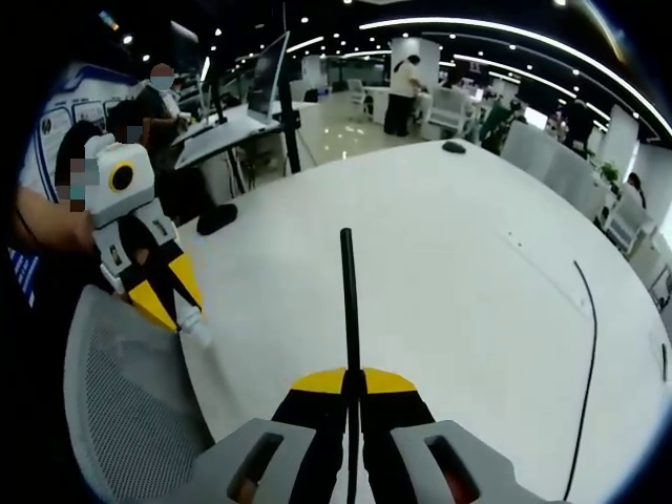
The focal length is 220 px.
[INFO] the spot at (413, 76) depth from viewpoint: 229.4 centimeters
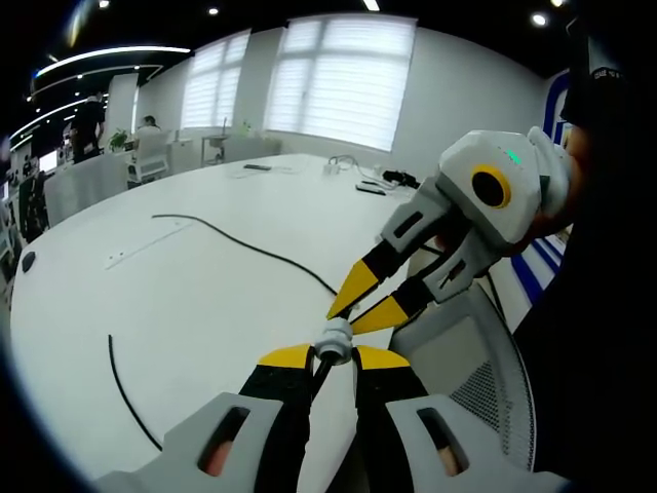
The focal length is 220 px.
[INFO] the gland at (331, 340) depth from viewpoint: 11.6 centimeters
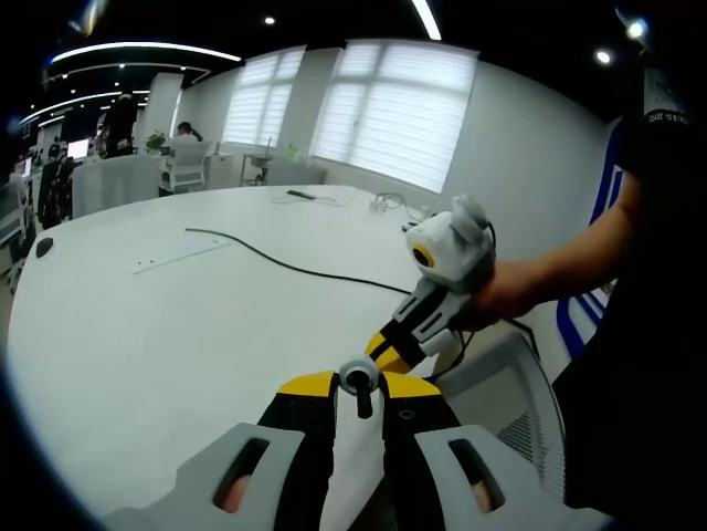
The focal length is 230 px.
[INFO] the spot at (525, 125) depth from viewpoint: 161.7 centimeters
